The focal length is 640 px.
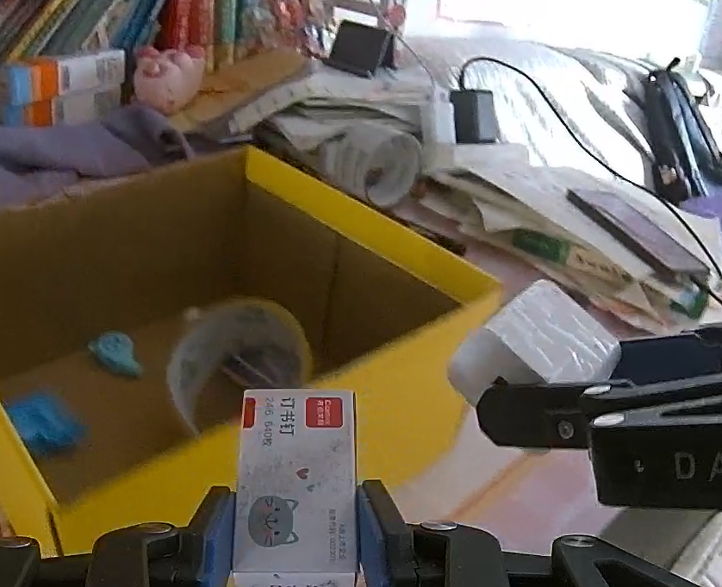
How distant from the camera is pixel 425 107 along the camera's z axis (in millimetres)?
702

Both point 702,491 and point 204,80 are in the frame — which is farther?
point 204,80

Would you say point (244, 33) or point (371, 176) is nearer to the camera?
point (371, 176)

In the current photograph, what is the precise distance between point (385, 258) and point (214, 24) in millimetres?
574

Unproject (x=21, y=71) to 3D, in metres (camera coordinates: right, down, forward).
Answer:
(-0.349, -0.241, 0.581)

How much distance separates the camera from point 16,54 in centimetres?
61.7

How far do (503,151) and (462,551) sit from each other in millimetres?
687

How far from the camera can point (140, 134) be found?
675 mm

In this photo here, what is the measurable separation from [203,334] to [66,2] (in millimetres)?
526

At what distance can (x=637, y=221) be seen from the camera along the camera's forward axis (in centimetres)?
60.3

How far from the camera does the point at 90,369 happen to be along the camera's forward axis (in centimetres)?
39.0

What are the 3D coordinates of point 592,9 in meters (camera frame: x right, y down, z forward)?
(0.722, -0.878, 1.766)

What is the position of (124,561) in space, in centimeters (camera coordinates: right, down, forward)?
(-3.3, 3.8, 8.2)

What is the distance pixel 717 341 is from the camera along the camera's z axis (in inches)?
7.52

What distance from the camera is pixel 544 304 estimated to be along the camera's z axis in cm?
20.6

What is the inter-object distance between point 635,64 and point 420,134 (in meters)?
1.37

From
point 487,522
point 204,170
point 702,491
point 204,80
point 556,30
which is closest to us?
point 702,491

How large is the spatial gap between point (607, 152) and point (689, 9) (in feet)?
4.51

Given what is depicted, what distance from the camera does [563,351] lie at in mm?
191

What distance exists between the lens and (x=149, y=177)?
0.39m

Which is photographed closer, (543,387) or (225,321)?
(543,387)

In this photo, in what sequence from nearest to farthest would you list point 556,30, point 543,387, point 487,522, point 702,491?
point 702,491, point 543,387, point 487,522, point 556,30

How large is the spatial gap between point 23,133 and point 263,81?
27.9 centimetres
